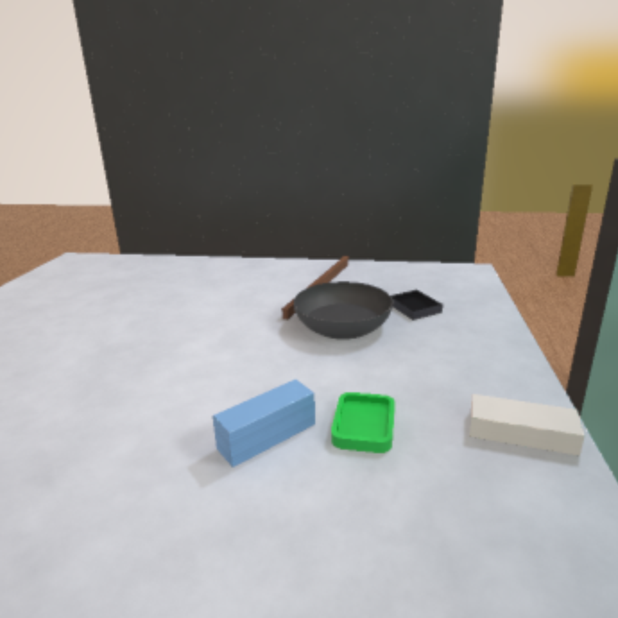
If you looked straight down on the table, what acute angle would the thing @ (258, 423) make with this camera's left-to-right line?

Roughly 37°.

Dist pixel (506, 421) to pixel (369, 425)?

Roughly 0.134m.

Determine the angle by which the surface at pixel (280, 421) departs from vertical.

Roughly 0°.

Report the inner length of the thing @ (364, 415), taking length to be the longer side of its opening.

Roughly 0.067m.

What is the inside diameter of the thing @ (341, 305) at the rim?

Roughly 0.142m.

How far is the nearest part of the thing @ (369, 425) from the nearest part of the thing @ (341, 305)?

Roughly 0.122m.

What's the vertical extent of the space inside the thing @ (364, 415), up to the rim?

Roughly 0.008m.

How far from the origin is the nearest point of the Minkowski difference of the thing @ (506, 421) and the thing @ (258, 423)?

Roughly 0.158m.

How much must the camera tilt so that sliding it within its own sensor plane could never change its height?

Roughly 65°.

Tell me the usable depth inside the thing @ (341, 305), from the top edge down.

Roughly 0.032m.

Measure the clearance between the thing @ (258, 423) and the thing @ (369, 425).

Roughly 0.020m.

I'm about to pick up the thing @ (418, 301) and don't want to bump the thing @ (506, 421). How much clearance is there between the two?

Roughly 0.224m.

